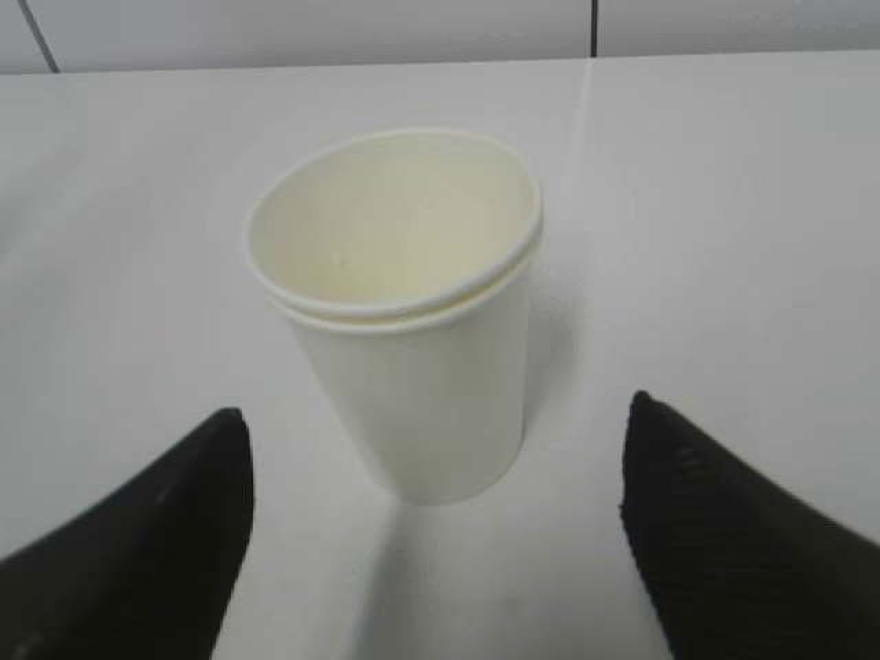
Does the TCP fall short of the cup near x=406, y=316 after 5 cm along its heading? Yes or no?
No.
